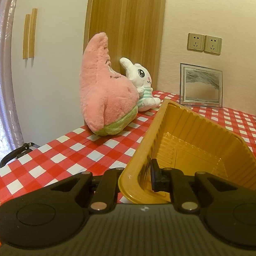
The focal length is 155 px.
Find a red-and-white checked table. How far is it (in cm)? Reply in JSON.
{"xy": [65, 149], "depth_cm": 29.3}
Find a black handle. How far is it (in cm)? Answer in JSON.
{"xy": [17, 152], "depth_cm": 35.6}
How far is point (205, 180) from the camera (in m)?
0.08
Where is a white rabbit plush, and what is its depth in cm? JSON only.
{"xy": [142, 86], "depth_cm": 48.2}
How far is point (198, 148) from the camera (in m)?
0.33
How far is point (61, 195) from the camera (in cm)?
6.2
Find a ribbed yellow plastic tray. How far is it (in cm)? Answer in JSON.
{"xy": [192, 146], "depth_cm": 32.9}
